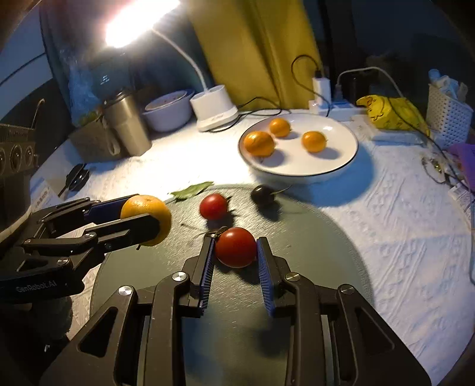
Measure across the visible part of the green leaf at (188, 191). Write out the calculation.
Real size ≈ 5.8 cm
Endpoints: (174, 197), (213, 183)
Size in the image = √((213 - 174)² + (197 - 183)²) = 41 px
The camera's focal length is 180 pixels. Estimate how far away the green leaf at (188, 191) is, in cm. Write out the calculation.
Depth = focal length × real size / size in the image = 180 × 5.8 / 41 = 25.5 cm
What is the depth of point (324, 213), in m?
0.180
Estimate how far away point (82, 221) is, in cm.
12.2
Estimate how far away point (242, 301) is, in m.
0.139
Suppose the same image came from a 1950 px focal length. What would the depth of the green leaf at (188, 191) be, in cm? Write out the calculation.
Depth = focal length × real size / size in the image = 1950 × 5.8 / 41 = 275.9 cm
